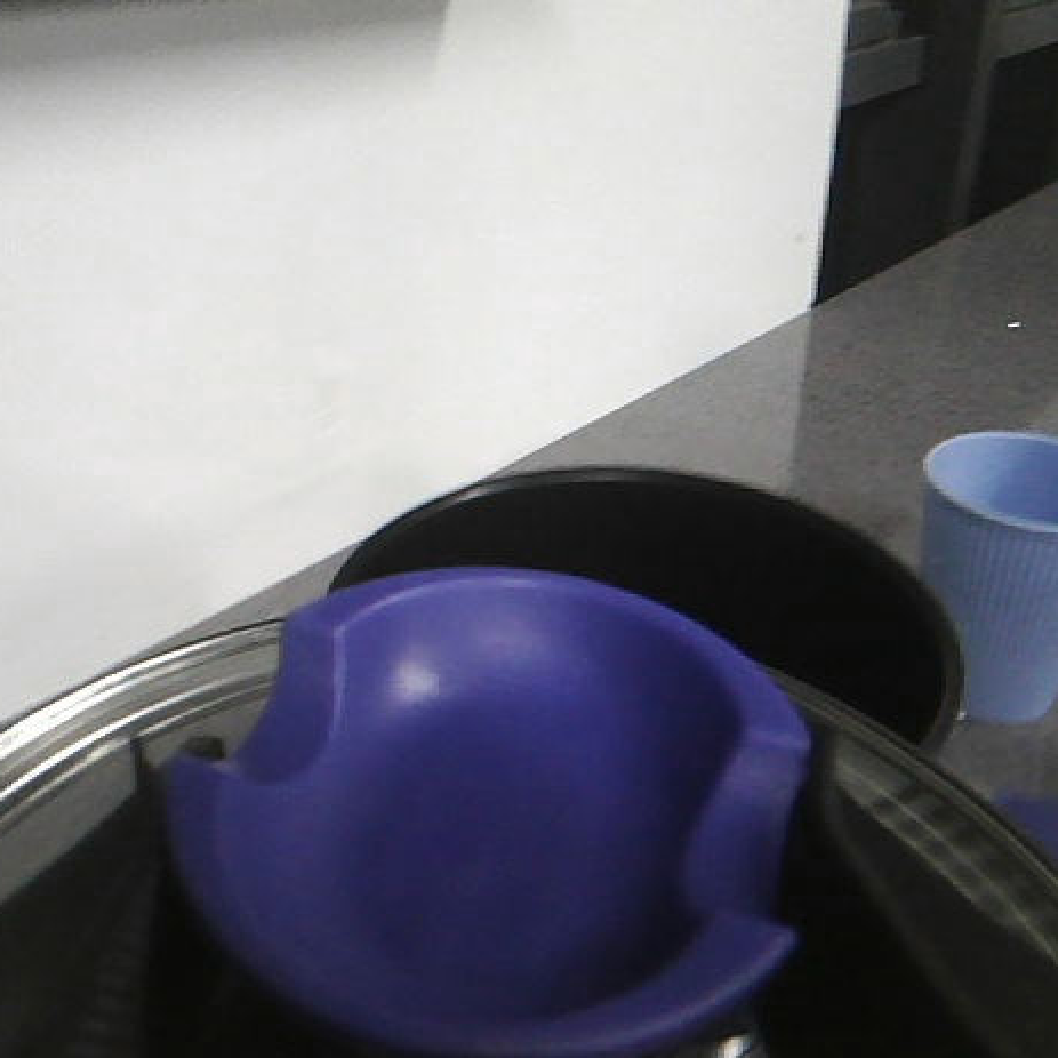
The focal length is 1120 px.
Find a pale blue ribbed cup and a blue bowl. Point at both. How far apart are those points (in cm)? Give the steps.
Pale blue ribbed cup: at (1022, 599), depth ≈ 42.9 cm
Blue bowl: at (487, 839), depth ≈ 10.5 cm
Offset across the image ≈ 20.0 cm
Depth offset = 42.9 − 10.5 = 32.4 cm
Distance = √(offset across the image² + depth offset²) = √(20.0² + 32.4²) = 38.1 cm
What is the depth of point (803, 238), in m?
0.797
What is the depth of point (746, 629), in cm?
39.0
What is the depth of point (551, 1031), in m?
0.079
